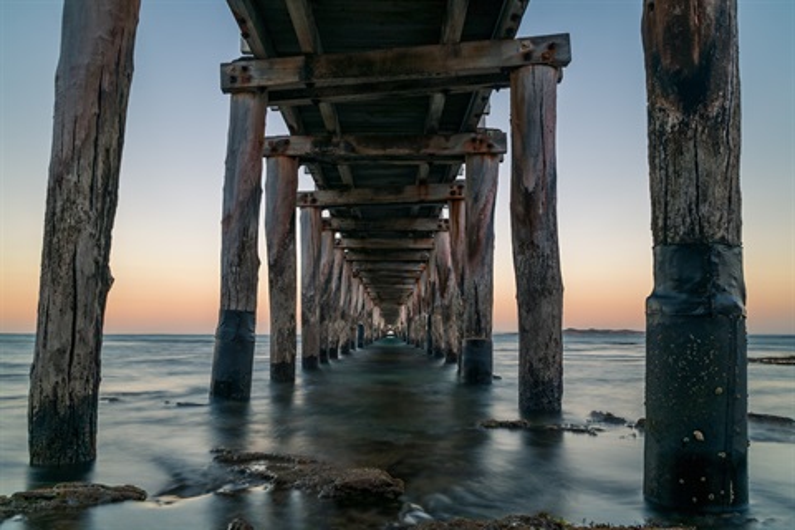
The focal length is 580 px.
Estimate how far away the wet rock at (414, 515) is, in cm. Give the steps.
Opposite edges: (398, 518), (434, 518)
Physical size ≈ 15.0 cm
Size in pixels = 434 - 398 = 36 px
Depth = focal length · physical size / size in pixels = 580 · 15.0 / 36 = 241.7 cm
